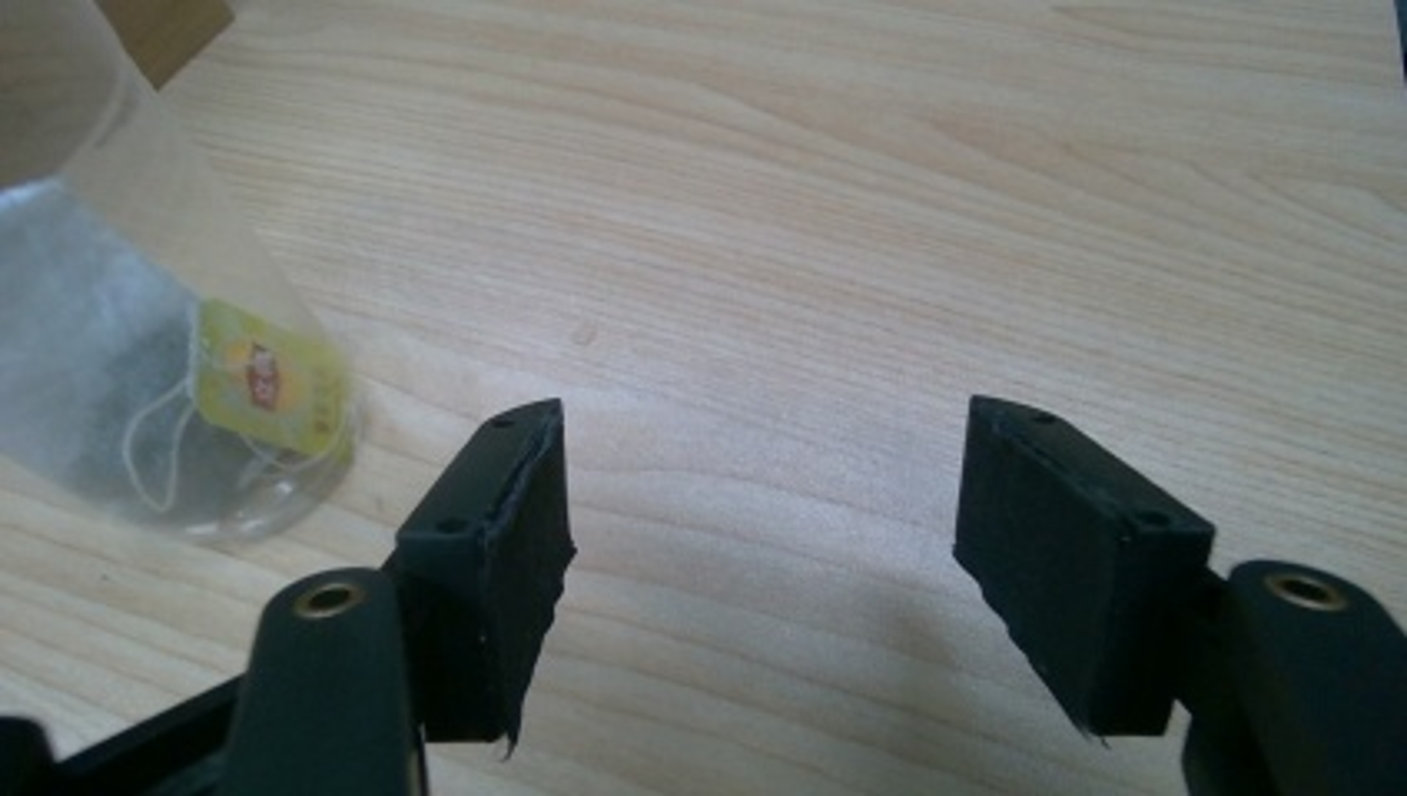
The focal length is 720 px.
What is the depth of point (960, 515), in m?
0.100
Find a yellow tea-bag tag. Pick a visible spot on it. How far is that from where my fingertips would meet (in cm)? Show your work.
Where the fingertips would meet: at (759, 453), depth ~ 11.2 cm
Yellow tea-bag tag: at (270, 373), depth ~ 13.4 cm
Forward = object depth - fingertip depth = 13.4 - 11.2 = 2.2 cm
Right of the fingertips ~ -8.9 cm
Down from the fingertips ~ -1.3 cm
Total distance = sqrt(forward**2 + right**2 + down**2) = sqrt(2.2**2 + (-8.9)**2 + (-1.3)**2) = 9.3 cm
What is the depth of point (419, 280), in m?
0.168
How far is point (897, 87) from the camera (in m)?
0.188
